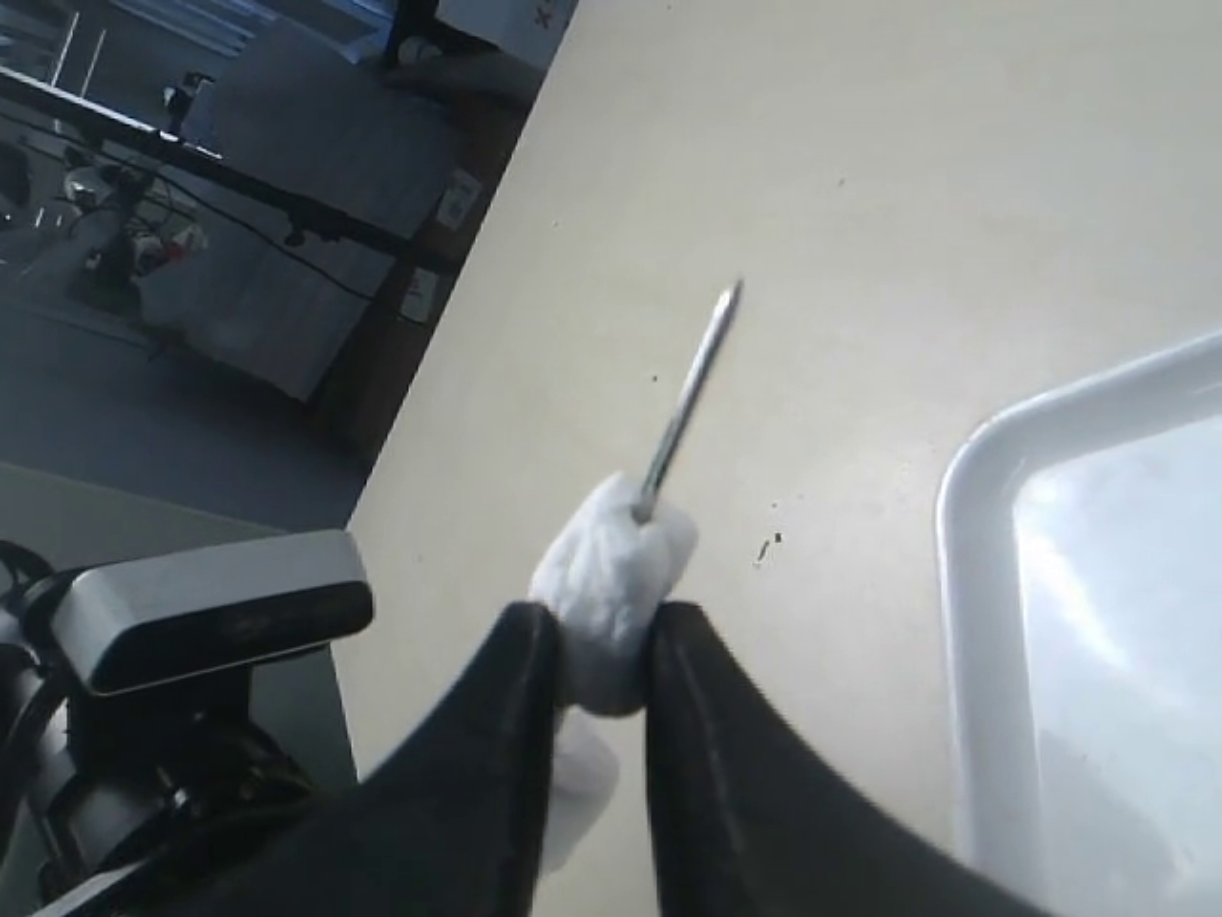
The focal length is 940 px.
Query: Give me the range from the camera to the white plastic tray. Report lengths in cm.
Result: 24.5
